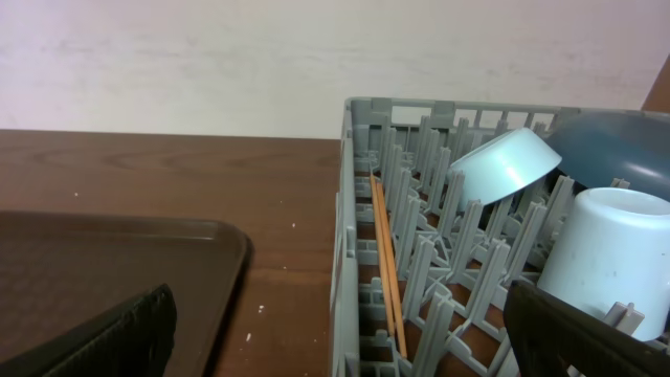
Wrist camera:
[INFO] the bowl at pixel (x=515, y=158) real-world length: 4 in.
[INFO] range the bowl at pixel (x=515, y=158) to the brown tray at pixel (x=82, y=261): 17 in.
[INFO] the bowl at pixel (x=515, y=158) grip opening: 2 in.
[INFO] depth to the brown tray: 13 in.
